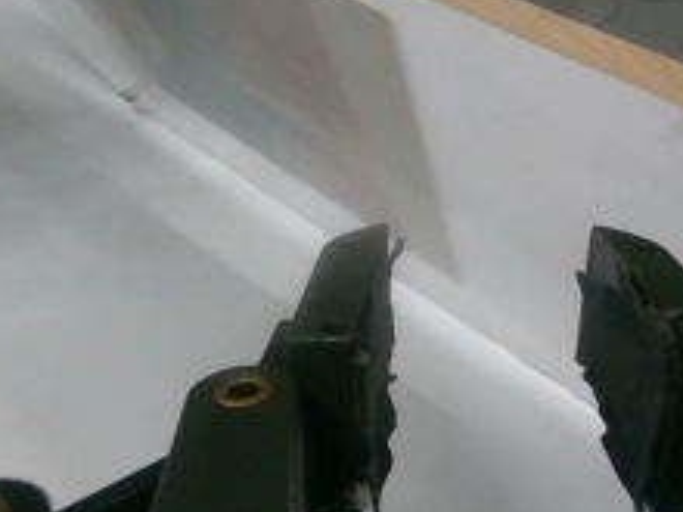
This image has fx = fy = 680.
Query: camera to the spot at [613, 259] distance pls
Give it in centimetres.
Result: Approximately 9 cm.
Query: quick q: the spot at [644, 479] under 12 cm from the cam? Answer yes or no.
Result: yes
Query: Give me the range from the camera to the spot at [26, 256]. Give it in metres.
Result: About 0.32 m.
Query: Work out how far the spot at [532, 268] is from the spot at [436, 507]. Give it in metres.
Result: They're about 0.12 m apart.
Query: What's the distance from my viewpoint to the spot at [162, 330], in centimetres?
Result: Its depth is about 29 cm.
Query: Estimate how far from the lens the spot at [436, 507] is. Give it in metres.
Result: About 0.23 m.
